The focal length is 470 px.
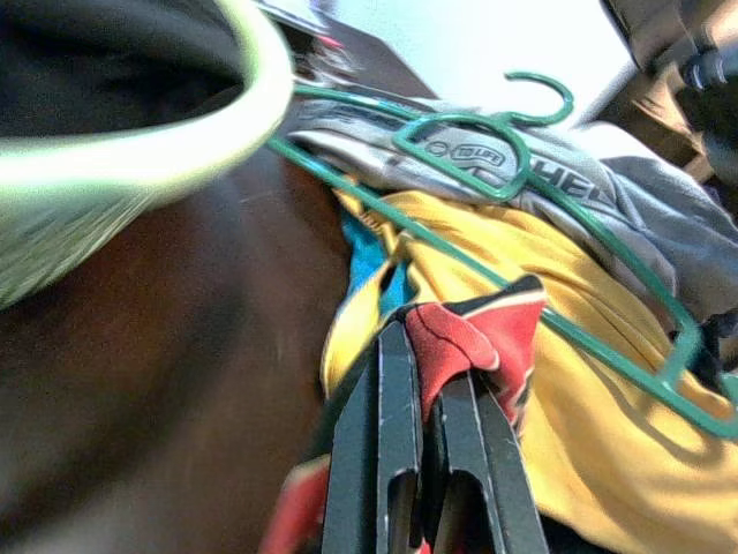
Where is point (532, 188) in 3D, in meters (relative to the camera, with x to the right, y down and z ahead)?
(0.096, -0.052, 0.279)

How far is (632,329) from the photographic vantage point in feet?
0.72

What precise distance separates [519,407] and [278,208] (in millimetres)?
212

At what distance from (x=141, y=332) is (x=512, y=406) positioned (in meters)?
0.15

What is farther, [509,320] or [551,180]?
[551,180]

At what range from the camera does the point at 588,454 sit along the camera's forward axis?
0.18 metres

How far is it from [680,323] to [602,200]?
8.7 cm

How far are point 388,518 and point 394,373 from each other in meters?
0.03

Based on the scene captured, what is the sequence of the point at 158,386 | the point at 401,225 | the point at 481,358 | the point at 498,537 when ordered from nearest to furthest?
1. the point at 498,537
2. the point at 481,358
3. the point at 158,386
4. the point at 401,225

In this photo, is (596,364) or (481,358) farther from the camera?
(596,364)

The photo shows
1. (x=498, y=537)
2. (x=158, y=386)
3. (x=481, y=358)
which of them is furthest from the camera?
(x=158, y=386)

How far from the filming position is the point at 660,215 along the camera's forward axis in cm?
27.2

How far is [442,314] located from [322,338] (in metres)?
0.14

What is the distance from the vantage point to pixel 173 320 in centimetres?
19.1

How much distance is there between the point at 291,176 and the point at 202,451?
191 millimetres

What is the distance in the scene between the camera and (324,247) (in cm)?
27.6

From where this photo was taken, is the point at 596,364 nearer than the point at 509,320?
No

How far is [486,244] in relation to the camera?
24.7cm

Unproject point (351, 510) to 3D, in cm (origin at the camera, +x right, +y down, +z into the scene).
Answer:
(-0.3, 3.2, 6.4)

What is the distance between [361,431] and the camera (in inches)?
2.88

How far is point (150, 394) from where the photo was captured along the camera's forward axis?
0.17 metres

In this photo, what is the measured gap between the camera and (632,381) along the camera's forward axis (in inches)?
7.53

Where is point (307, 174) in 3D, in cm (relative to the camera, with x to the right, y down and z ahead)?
(-4.3, -6.8, 31.7)
